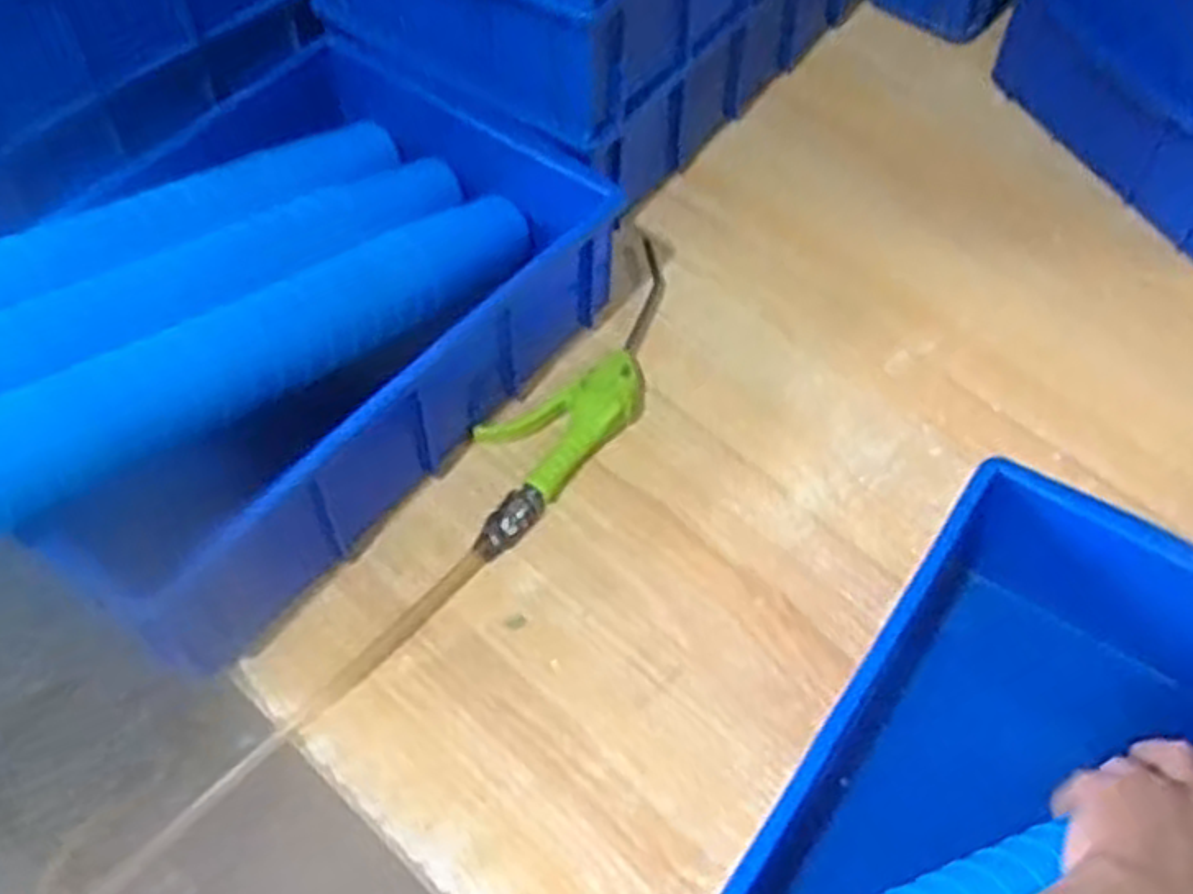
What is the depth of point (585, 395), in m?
0.765
